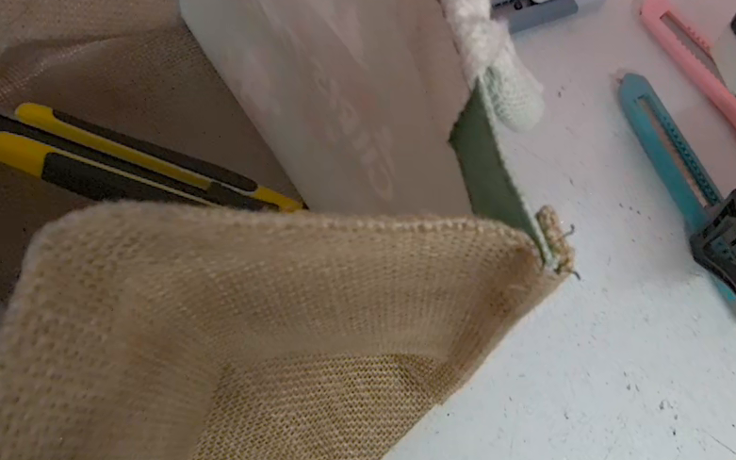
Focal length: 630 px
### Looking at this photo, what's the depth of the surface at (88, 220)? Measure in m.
Roughly 0.120 m from the viewpoint.

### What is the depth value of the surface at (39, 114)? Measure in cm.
The camera is 31.4 cm from the surface at (39, 114).

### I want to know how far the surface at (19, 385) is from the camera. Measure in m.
0.117 m, roughly.

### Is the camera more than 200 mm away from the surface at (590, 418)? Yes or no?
Yes

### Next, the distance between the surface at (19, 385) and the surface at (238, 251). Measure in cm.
It comes to 3.7 cm.

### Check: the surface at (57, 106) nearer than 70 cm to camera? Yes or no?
Yes

